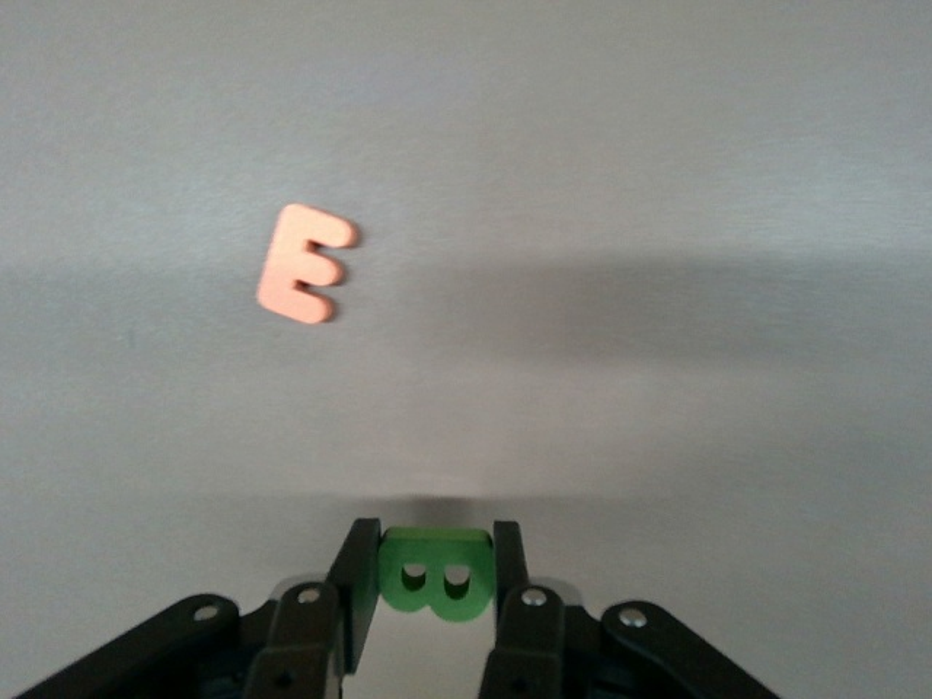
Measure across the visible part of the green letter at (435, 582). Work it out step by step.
Real size ≈ 2.3 cm
Opposite edges: (435, 614), (437, 528)
Size in pixels = sqrt((437 - 435)^2 + (614 - 528)^2) = 86 px
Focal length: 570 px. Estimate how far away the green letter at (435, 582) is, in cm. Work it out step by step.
Distance from the camera = focal length * real size / size in pixels = 570 * 2.3 / 86 = 15.2 cm
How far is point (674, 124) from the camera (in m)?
0.16
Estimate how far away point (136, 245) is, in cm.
16.9
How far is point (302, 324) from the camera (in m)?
0.17
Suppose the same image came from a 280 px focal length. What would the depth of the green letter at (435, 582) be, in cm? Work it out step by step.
Distance from the camera = focal length * real size / size in pixels = 280 * 2.3 / 86 = 7.5 cm
